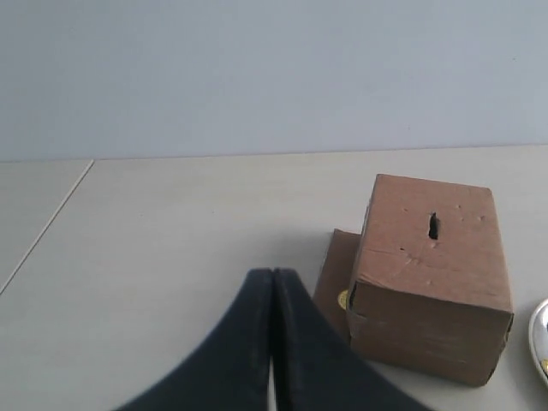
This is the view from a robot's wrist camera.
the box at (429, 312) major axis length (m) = 0.219
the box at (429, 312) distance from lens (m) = 0.386
